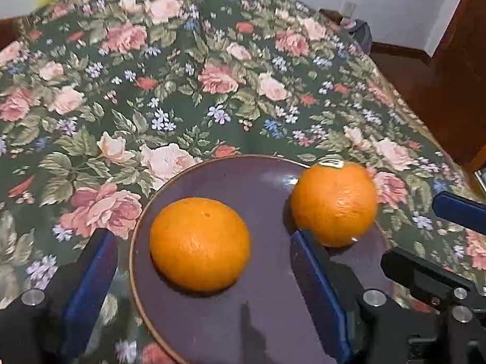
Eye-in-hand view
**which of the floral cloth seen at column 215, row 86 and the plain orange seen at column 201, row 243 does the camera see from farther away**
floral cloth

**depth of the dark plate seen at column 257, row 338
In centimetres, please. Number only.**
18.0

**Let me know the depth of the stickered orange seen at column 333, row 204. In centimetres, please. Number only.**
20.7

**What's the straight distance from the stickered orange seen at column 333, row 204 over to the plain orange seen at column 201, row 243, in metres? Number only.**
0.096

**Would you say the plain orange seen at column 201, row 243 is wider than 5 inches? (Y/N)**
N

